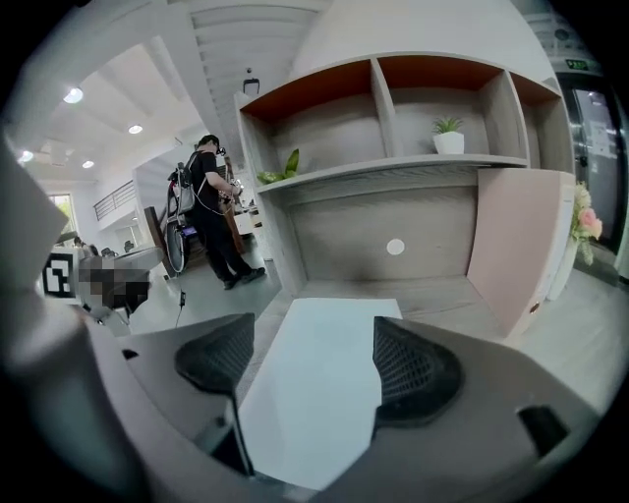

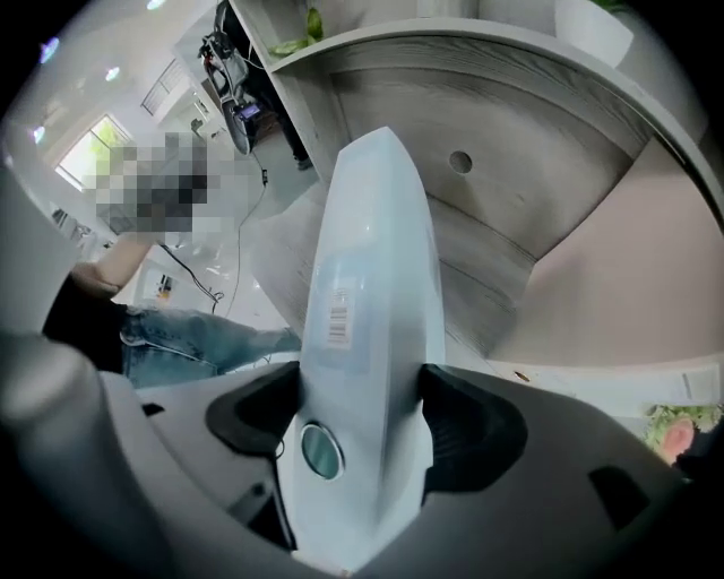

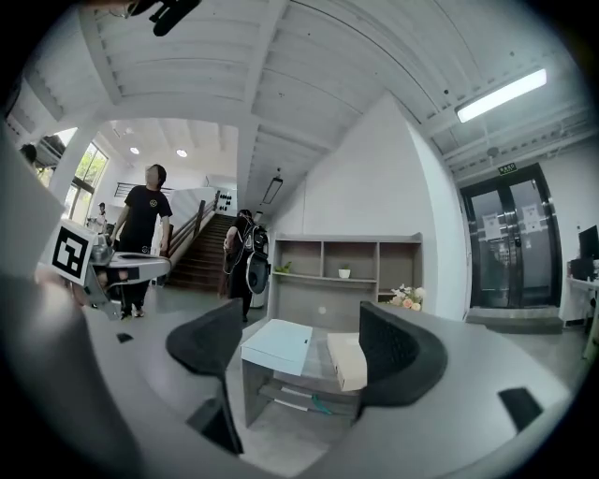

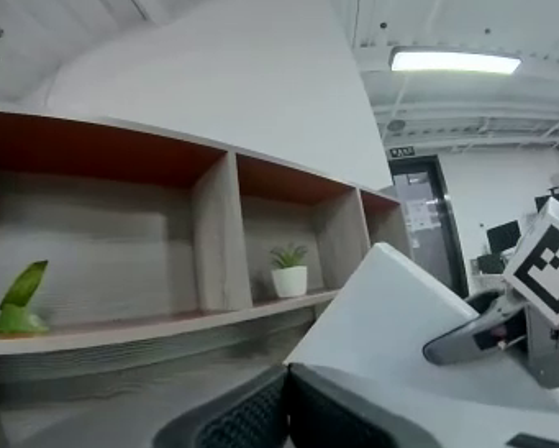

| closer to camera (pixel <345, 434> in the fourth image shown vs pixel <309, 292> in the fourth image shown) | Pixel <345, 434> in the fourth image shown |
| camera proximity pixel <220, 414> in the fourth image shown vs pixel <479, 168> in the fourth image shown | Pixel <220, 414> in the fourth image shown |
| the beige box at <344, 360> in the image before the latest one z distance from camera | 402 mm |
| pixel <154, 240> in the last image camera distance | 352 mm |
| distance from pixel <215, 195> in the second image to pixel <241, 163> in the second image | 644 mm |
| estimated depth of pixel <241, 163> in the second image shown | 2006 mm |
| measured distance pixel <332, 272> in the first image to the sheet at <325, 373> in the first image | 342 mm |
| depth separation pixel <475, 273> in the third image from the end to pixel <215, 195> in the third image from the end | 1707 mm |
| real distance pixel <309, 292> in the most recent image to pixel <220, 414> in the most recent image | 424 mm |
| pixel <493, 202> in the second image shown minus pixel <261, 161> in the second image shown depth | -1581 mm |
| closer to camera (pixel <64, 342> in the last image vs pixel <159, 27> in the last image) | Pixel <64, 342> in the last image |
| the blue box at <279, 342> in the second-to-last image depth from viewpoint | 510 mm |
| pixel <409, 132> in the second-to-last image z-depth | 800 mm |
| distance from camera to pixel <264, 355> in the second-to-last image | 414 mm |
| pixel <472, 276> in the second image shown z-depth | 302 mm |
